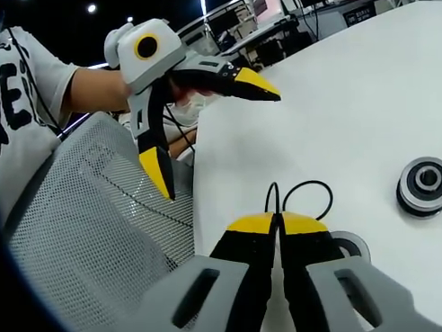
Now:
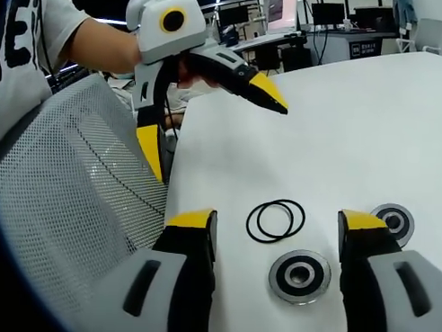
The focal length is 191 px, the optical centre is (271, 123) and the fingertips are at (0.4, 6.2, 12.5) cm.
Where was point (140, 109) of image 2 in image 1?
[139, 136]
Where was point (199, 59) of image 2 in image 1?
[185, 74]
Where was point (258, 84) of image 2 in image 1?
[243, 79]
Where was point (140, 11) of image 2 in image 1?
[116, 48]
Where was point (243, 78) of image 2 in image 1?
[228, 78]
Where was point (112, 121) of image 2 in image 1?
[125, 152]
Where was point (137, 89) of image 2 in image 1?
[134, 119]
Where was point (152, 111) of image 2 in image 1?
[150, 135]
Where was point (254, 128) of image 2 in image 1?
[263, 121]
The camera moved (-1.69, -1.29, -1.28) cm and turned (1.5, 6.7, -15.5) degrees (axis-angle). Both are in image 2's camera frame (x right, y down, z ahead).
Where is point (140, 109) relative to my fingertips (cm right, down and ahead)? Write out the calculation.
Same point in image 1: (139, 136)
Lens distortion: too large to triangulate
Depth ≈ 13.8 cm
Right of the camera ≈ -11.5 cm
Down from the camera ≈ -1.2 cm
Offset = (right, down, depth) - fingertips = (-11.5, -1.2, 13.8) - (0.4, 6.2, 12.5) = (-11.9, -7.4, 1.3) cm
Would closing now pinch that exact spot? no
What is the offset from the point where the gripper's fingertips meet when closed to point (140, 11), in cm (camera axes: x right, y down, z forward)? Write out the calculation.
Same point in image 1: (116, 48)
Lens distortion: too large to triangulate
Depth ≈ 14.0 cm
Right of the camera ≈ -13.9 cm
Down from the camera ≈ -11.9 cm
Offset = (right, down, depth) - fingertips = (-13.9, -11.9, 14.0) - (0.4, 6.2, 12.5) = (-14.3, -18.1, 1.5) cm
Would closing now pinch that exact spot? no
